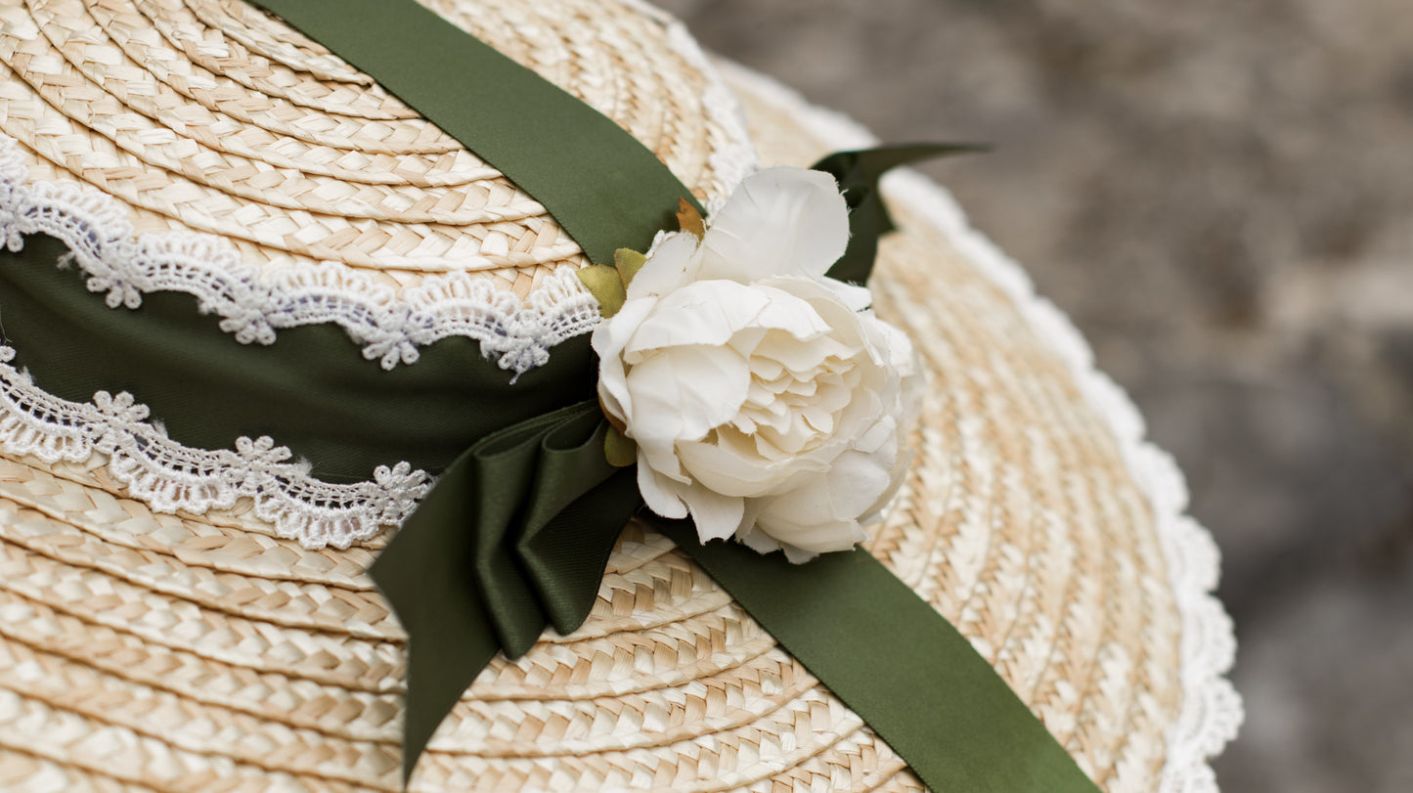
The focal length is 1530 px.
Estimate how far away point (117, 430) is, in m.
0.307
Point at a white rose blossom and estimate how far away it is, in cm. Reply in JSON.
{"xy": [761, 374], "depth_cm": 29.0}
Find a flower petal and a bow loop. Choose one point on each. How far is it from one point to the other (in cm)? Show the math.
Flower petal: at (777, 228), depth ≈ 30.4 cm
Bow loop: at (507, 550), depth ≈ 30.7 cm
Difference in the image plane ≈ 8.4 cm
Depth difference = 30.7 - 30.4 = 0.3 cm
Straight-line distance = √(difference in the image plane² + depth difference²) = √(8.4² + 0.3²) = 8.4 cm
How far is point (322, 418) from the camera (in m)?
0.304
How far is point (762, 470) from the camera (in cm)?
29.4
